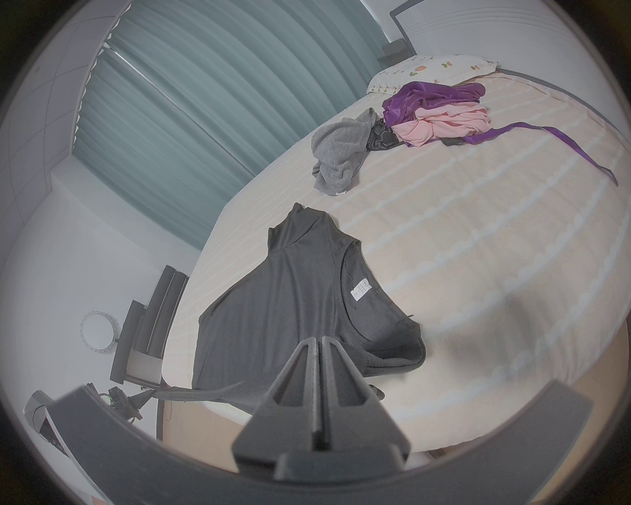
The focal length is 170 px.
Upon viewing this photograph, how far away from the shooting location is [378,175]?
1.176 ft

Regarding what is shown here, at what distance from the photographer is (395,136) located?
0.38 meters

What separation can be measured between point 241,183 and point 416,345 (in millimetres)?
1933

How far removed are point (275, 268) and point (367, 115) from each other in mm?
512

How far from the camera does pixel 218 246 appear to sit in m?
0.85

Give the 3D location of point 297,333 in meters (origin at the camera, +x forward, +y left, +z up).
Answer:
(0.264, 0.029, -0.132)

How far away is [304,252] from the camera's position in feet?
1.19

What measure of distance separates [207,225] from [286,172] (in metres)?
1.84

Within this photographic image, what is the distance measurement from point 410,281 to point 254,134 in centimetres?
168.0

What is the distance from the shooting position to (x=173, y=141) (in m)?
1.20

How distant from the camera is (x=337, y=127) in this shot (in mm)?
393

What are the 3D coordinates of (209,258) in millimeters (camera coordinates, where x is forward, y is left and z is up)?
(848, 580, -33)

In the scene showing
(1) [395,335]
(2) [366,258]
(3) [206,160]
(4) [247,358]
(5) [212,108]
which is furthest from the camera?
(3) [206,160]

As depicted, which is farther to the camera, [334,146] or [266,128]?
[266,128]

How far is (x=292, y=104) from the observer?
112.0cm

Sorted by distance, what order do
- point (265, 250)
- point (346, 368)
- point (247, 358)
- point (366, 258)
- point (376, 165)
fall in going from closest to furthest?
point (346, 368), point (366, 258), point (247, 358), point (376, 165), point (265, 250)

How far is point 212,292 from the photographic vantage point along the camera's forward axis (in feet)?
1.92

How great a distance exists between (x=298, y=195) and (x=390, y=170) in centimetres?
30.7

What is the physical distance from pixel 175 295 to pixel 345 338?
8.645 feet

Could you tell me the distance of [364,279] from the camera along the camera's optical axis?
0.807 ft

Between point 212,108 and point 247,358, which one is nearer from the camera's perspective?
point 247,358

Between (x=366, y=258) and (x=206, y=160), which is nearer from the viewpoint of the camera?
(x=366, y=258)

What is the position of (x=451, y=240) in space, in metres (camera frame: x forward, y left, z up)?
(0.196, -0.186, 0.017)
